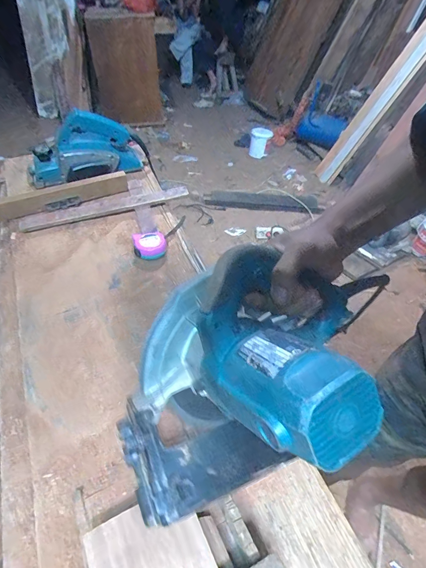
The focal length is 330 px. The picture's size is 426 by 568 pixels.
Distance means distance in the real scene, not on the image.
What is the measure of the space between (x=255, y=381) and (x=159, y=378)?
136 mm

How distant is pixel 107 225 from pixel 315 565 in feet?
2.353

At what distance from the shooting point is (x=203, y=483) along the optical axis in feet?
1.162

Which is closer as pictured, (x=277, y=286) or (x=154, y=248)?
(x=277, y=286)

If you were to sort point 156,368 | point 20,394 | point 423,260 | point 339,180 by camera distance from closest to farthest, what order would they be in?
1. point 156,368
2. point 20,394
3. point 423,260
4. point 339,180

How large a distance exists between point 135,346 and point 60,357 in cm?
12.8

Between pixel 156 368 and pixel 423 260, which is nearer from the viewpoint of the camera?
pixel 156 368

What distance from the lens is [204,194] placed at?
235.4 centimetres

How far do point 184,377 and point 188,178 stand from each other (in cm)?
252.0

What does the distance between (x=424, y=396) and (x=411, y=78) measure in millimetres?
2562

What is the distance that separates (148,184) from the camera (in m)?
0.895

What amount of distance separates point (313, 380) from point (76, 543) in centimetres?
38.3

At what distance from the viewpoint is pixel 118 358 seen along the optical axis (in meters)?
0.565

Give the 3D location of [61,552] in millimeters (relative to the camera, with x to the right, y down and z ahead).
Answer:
(-183, 323, 396)

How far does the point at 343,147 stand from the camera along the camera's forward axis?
2545mm

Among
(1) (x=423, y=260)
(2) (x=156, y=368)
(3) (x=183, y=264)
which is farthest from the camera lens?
(1) (x=423, y=260)

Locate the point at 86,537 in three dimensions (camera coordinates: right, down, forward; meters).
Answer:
(-0.129, 0.258, 0.335)

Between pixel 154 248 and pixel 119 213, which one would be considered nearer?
pixel 154 248

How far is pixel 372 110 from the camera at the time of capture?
7.900 feet

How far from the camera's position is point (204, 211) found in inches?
85.89

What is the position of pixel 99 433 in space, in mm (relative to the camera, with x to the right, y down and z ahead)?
(-168, 220, 485)

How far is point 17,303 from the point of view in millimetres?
636

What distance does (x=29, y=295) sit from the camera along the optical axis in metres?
0.647
